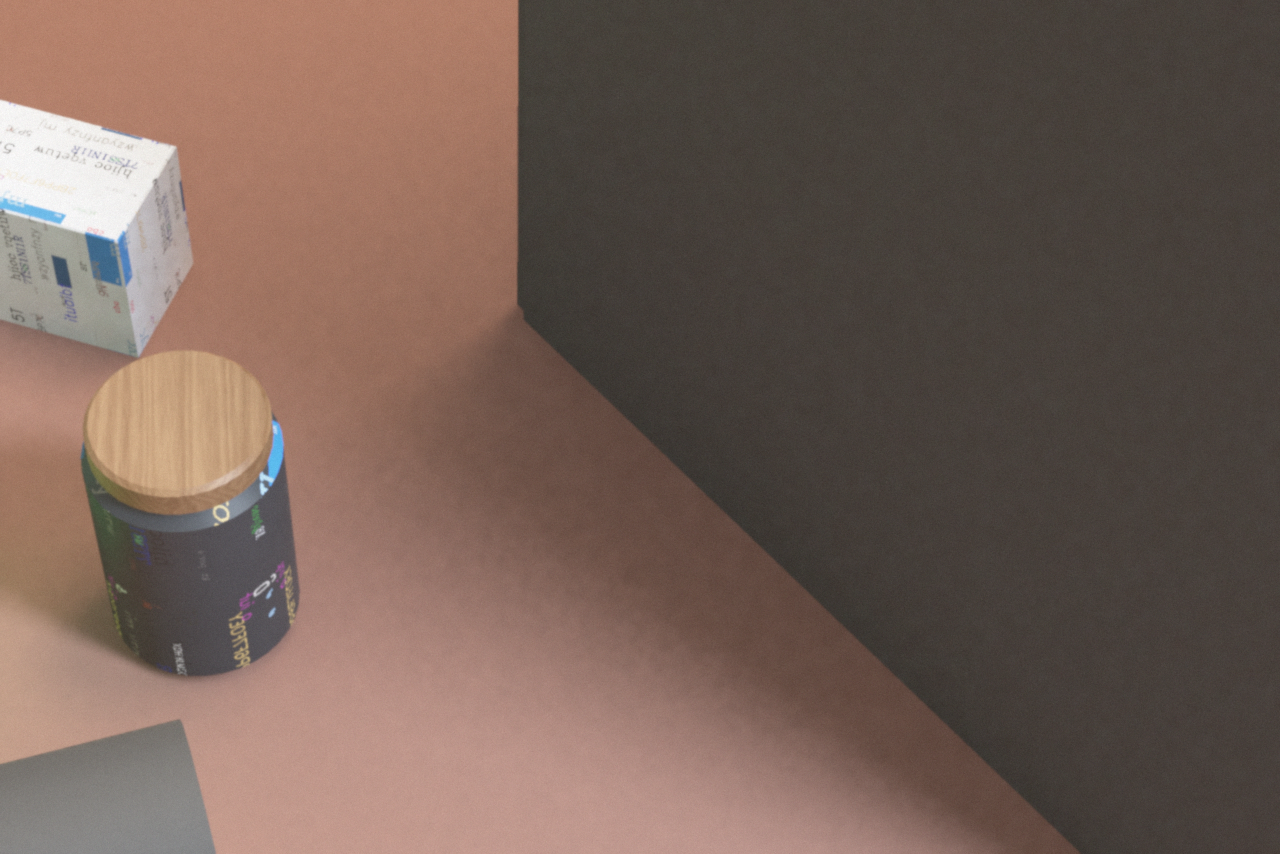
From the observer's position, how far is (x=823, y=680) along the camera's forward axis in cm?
106.1

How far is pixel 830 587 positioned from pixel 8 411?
37.0 centimetres

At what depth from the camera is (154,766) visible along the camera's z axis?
60.8 cm

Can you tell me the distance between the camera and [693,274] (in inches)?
40.43

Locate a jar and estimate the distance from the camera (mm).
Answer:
(191, 512), 962 mm

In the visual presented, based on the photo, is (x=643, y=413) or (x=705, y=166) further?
(x=643, y=413)

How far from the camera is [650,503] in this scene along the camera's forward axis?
1114 millimetres

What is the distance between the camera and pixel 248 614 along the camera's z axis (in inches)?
40.22

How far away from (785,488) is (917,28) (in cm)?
27.8

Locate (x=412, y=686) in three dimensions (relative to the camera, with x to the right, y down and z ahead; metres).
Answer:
(-0.093, 0.106, 1.051)

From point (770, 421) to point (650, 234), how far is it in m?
0.090

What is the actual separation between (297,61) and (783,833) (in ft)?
1.593

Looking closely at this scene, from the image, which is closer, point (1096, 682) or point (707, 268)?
point (1096, 682)

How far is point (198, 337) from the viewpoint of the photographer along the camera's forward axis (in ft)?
3.811

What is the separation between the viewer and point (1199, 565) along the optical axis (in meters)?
0.853

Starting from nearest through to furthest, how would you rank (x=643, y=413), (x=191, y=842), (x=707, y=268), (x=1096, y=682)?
(x=191, y=842) → (x=1096, y=682) → (x=707, y=268) → (x=643, y=413)

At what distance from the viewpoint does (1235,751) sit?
89.2cm

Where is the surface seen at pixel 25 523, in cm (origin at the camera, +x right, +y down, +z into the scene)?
(-26.2, 4.1, 109.4)
